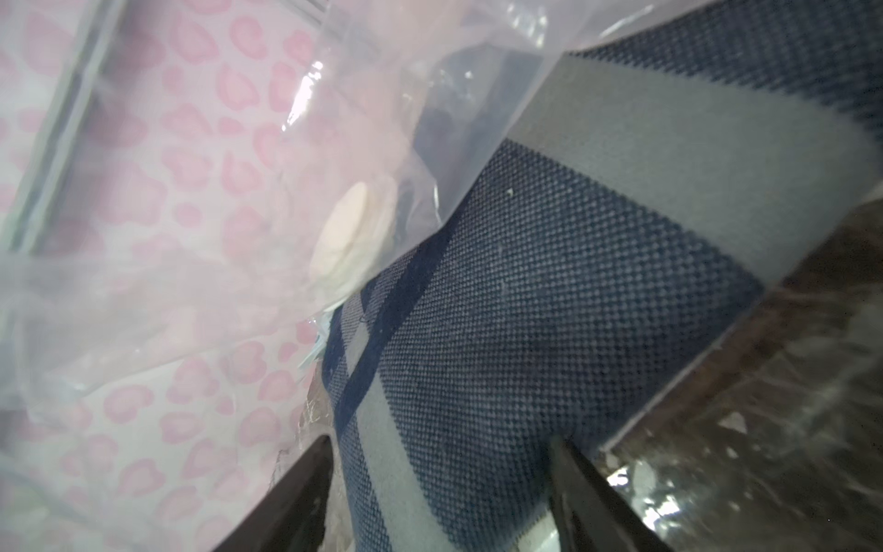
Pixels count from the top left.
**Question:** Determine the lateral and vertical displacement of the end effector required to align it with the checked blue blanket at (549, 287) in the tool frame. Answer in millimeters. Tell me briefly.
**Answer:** Shift 34 mm to the right and 42 mm up.

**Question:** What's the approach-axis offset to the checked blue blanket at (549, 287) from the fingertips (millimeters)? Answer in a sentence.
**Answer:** Projected onto the approach axis, the distance from the fingertips to the checked blue blanket at (549, 287) comes to 22 mm.

